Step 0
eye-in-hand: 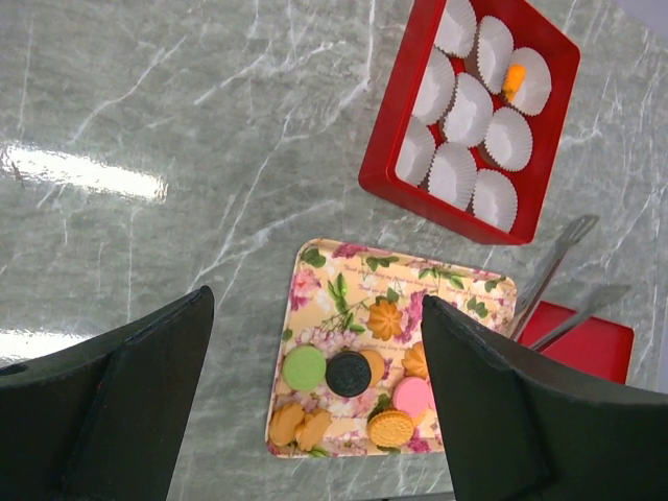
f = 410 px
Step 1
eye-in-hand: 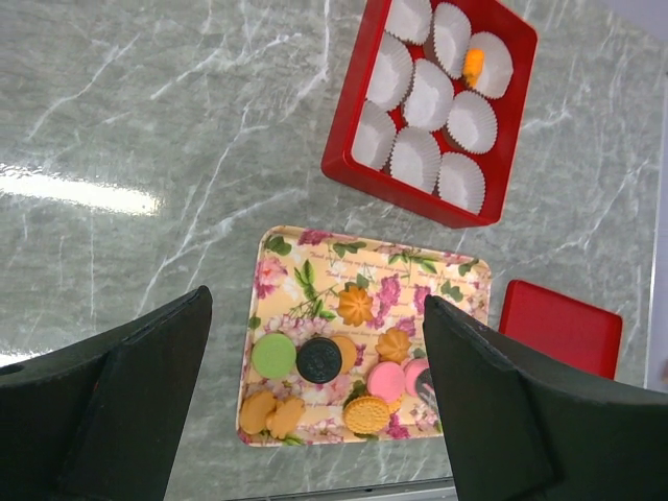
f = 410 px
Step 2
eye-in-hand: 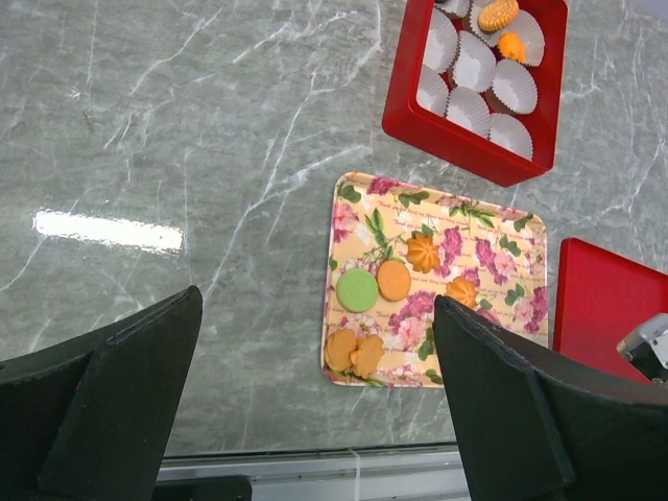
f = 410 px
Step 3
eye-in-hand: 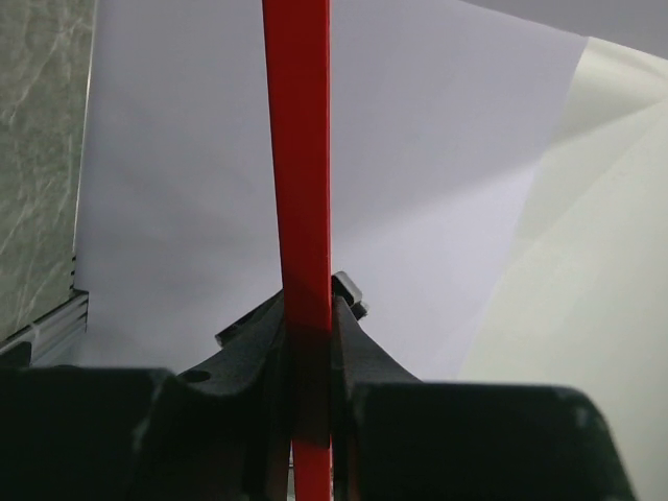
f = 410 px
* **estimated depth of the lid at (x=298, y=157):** 0.085 meters
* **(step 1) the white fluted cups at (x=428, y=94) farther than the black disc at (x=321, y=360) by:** 0.061 meters
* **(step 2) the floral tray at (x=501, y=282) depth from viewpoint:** 0.495 meters
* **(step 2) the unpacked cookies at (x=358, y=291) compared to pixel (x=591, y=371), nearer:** pixel (x=591, y=371)
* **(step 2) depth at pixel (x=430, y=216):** 0.467 meters
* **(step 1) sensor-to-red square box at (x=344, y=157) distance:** 0.382 meters
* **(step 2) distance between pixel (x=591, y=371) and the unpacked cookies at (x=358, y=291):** 0.330 meters
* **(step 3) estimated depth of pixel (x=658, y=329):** 1.040 meters
